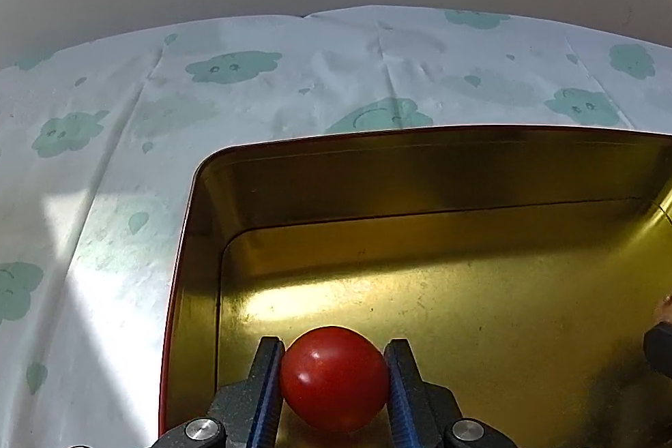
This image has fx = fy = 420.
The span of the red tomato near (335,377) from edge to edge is 2.9 centimetres.
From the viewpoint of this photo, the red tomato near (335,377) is 10.0 centimetres away.
